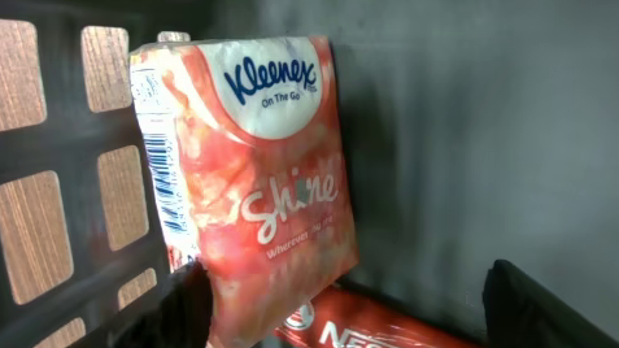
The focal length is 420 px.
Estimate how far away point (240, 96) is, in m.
0.099
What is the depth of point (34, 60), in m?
0.082
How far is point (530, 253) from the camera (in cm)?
13.4
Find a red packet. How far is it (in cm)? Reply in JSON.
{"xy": [235, 99], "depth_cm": 9.8}
